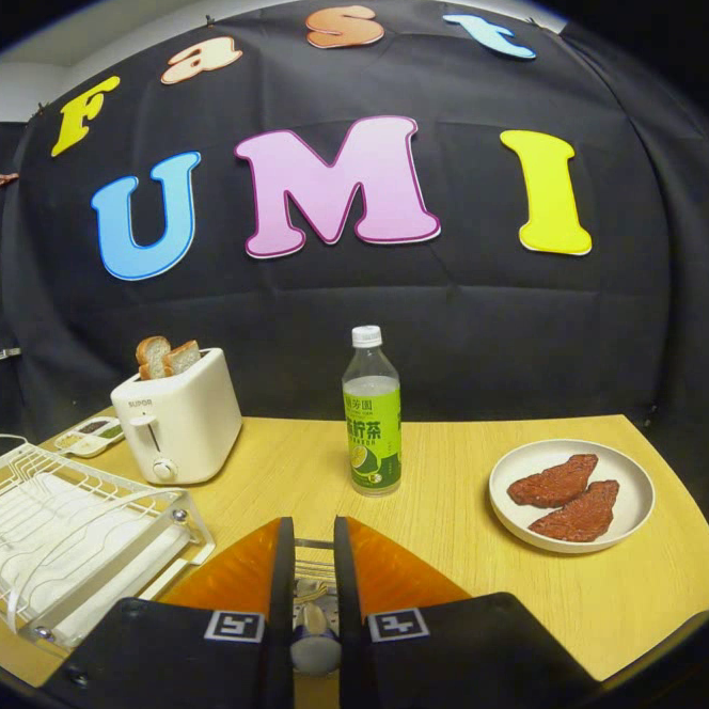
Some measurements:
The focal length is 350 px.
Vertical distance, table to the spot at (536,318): 16.0 cm.
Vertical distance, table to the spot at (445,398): 0.0 cm.
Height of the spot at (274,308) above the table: 22.2 cm.
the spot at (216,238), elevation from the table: 39.3 cm.
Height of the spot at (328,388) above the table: 4.2 cm.
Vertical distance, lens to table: 27.7 cm.
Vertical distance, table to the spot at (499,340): 12.1 cm.
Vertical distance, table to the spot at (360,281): 25.5 cm.
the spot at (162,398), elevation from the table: 15.4 cm.
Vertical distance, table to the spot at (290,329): 17.4 cm.
